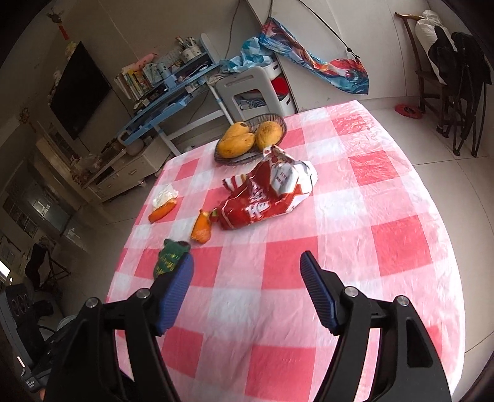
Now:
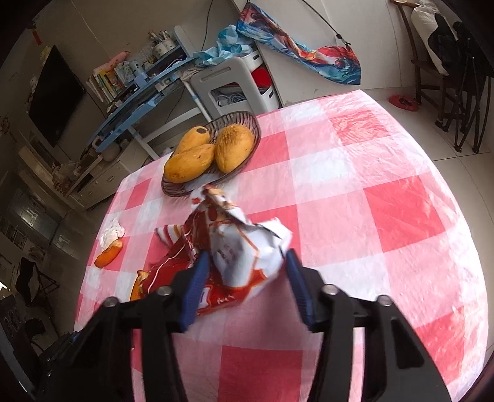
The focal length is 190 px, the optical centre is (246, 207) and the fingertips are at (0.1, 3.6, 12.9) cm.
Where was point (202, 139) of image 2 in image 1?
[244, 130]
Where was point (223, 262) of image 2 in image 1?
[278, 184]
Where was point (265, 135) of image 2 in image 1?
[289, 130]
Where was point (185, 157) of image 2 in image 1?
[236, 139]
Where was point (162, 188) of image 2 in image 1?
[214, 162]
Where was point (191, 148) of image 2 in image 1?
[238, 135]
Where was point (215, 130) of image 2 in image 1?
[252, 125]
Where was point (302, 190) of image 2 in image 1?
[313, 159]
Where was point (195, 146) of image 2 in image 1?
[241, 134]
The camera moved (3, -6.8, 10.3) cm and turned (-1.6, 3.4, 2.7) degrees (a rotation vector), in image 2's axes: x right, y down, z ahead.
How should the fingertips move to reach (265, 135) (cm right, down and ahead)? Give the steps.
In image 1: (289, 130)
Lens distortion: too large to triangulate
Estimated depth ~ 23.4 cm
Right of the camera ~ 2.5 cm
Down from the camera ~ -9.3 cm
From the fingertips = (right, down, depth) - fingertips = (2.5, -9.3, 23.4) - (0.1, 3.6, 12.9) = (2.4, -12.9, 10.5) cm
Between the fingers? no
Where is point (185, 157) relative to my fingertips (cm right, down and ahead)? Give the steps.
In image 1: (236, 139)
Lens distortion: small
With the camera's turn undone = (236, 139) rotated by (1.6, -3.4, -2.7) degrees = (221, 133)
Shift in x = 221 - 185 = 36 px
Pixels from centre = 221 - 246 = -25 px
Depth = (focal length * move right - pixels from centre * move ahead) / shift = (190 * 3 - (-25) * 10.3) / 36 = (570 - (-257.5)) / 36 = 827.5 / 36 = 23.0 cm
Right of the camera ~ -7.9 cm
Down from the camera ~ -6.4 cm
From the fingertips = (right, down, depth) - fingertips = (-7.9, -6.4, 23.0) - (0.1, 3.6, 12.9) = (-8.0, -10.0, 10.1) cm
Between the fingers? no
